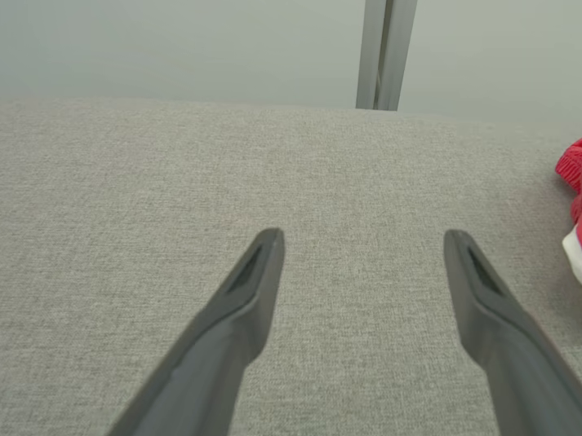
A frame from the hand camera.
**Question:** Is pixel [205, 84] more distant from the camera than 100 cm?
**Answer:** No

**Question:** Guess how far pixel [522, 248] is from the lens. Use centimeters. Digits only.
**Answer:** 22.3

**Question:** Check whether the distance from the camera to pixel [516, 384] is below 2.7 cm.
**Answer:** No

